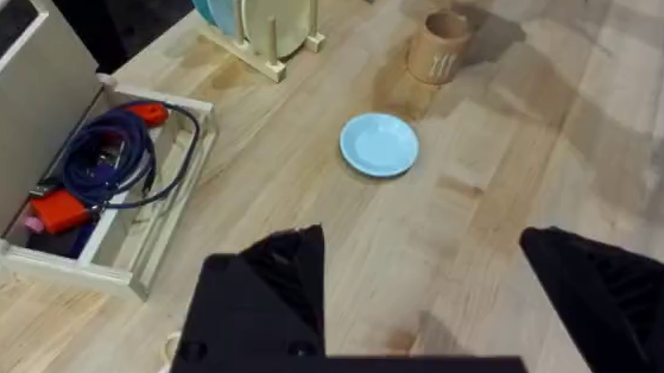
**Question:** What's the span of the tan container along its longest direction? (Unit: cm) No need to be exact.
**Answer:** The longest visible dimension of the tan container is 8 centimeters.

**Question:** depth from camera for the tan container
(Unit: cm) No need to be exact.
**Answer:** The distance from the camera to the tan container is 49 centimeters.

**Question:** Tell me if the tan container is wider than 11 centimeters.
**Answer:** No.

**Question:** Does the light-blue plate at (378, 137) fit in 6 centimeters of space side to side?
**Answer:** No.

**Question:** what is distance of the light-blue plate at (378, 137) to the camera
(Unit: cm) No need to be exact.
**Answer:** The depth at the light-blue plate at (378, 137) is 45 centimeters.

